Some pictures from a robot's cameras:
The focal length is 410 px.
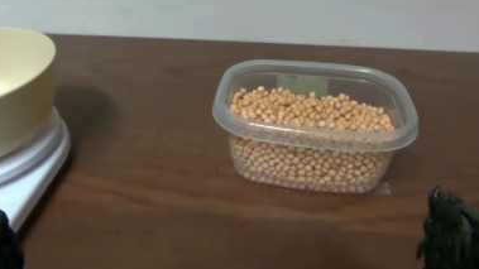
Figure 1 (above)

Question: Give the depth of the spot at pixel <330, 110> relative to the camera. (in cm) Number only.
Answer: 37.3

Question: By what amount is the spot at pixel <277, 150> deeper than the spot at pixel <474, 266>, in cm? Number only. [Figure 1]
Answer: 24.3

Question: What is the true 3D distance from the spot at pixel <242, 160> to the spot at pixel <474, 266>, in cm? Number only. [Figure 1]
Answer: 27.5

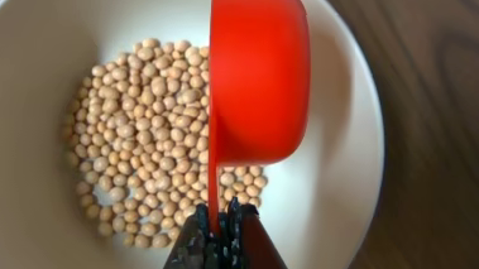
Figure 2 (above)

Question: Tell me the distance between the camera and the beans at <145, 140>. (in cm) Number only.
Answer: 20.6

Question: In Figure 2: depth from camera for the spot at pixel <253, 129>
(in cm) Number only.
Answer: 10.8

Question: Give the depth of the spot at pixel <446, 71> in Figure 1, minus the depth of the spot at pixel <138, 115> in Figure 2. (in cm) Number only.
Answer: 34.3

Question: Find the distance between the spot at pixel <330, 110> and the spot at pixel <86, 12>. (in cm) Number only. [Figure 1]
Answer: 42.8

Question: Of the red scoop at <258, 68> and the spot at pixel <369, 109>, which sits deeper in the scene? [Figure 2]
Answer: spot at pixel <369, 109>

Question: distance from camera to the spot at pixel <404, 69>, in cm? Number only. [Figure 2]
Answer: 28.9

